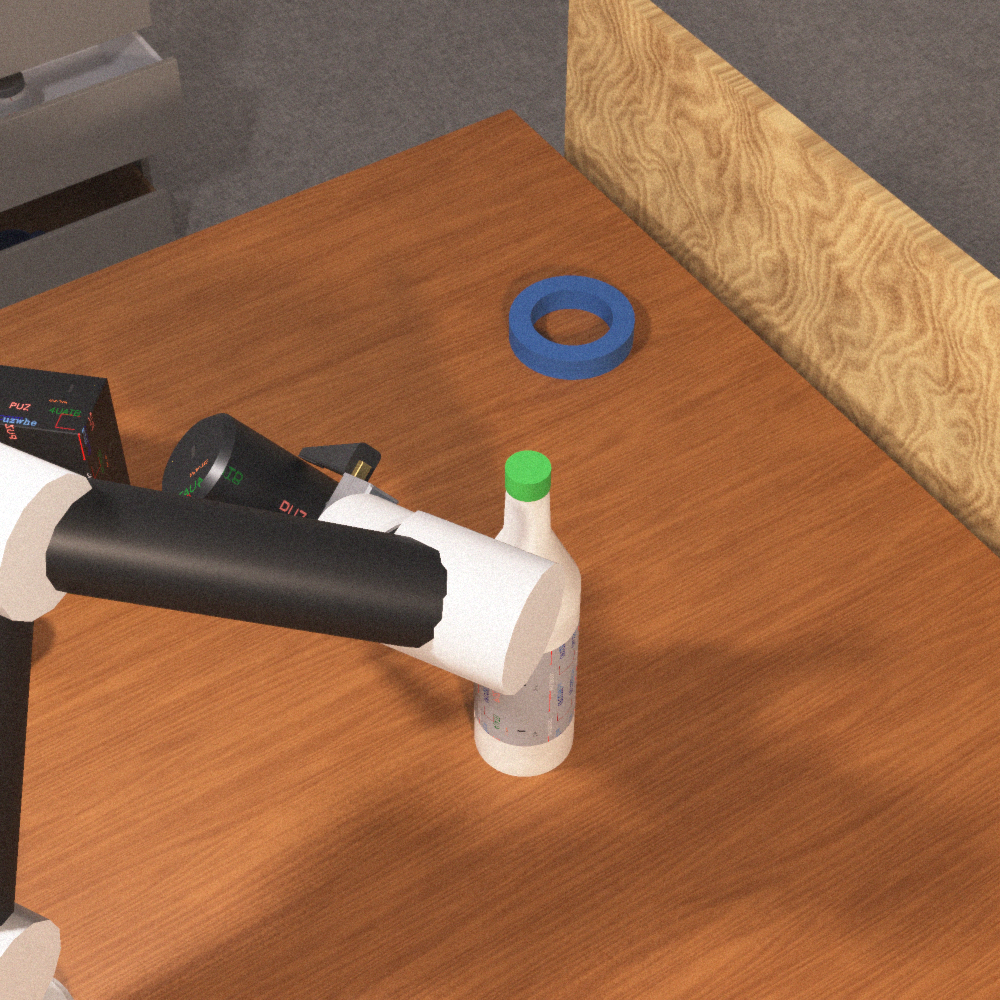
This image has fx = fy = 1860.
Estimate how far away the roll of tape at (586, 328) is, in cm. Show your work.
Physical span ≈ 11.3 cm
Edges: (509, 328), (633, 328)
Span in the image = 633 - 509 = 124 px
Depth = focal length × physical span / span in the image = 1860 × 11.3 / 124 = 169.5 cm
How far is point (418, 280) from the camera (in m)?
1.775
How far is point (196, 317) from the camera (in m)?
1.740
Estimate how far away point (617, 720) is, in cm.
143.2
